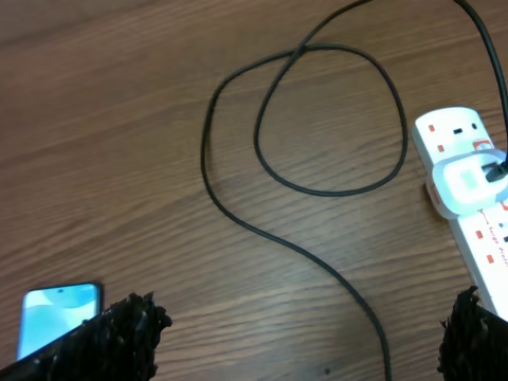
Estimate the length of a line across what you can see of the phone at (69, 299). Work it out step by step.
Physical size ≈ 8.1 cm
Opposite edges: (20, 328), (97, 283)
Apparent size = sqrt((97 - 20)^2 + (328 - 283)^2) = 89 px
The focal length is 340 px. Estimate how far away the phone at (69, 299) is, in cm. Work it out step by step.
Distance from the camera = focal length * physical size / apparent size = 340 * 8.1 / 89 = 30.9 cm
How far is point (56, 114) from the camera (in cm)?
39.3
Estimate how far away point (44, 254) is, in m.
0.35
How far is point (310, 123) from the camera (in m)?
0.37
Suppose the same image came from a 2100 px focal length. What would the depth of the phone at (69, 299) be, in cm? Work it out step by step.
Distance from the camera = focal length * physical size / apparent size = 2100 * 8.1 / 89 = 191.1 cm
